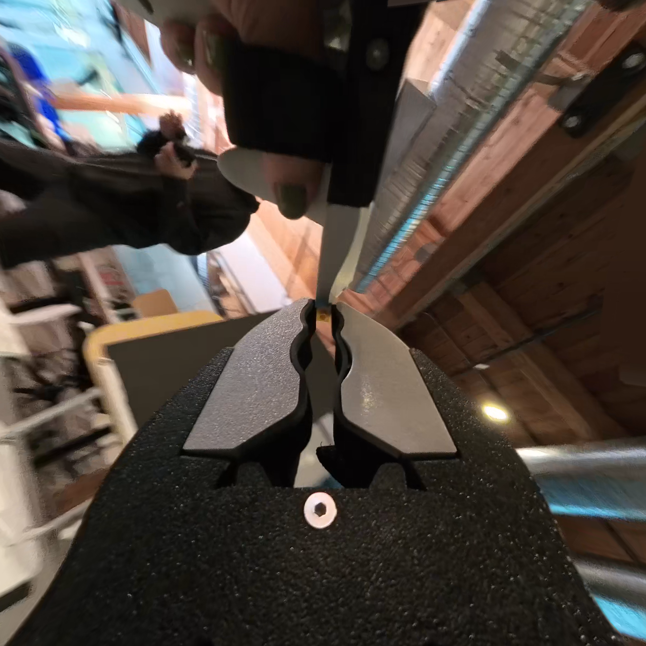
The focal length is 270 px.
A string stretched from pixel (181, 341) to pixel (136, 106) would measure 5.50 m.
The segment joining pixel (531, 6) and pixel (122, 307) has a length of 2.74 m.
Pixel (458, 210) lies at a distance from pixel (514, 240) of about 0.54 m.
The estimated depth of pixel (531, 6) from the camera is 1.11 m.
